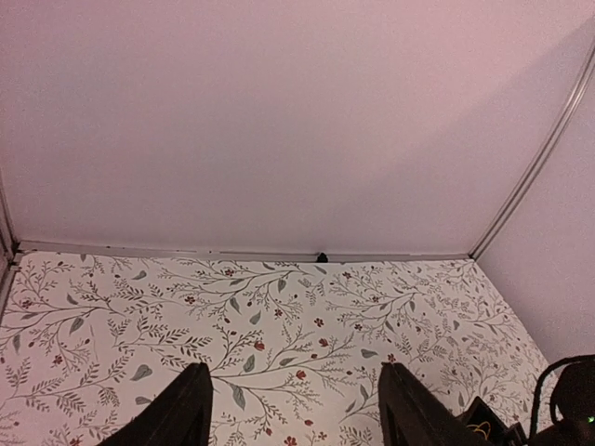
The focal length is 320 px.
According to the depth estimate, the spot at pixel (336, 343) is 0.486m from the camera.
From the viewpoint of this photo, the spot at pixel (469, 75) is 0.481m away.
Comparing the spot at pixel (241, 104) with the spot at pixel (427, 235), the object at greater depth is the spot at pixel (427, 235).
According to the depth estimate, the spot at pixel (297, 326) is 0.488m from the camera.
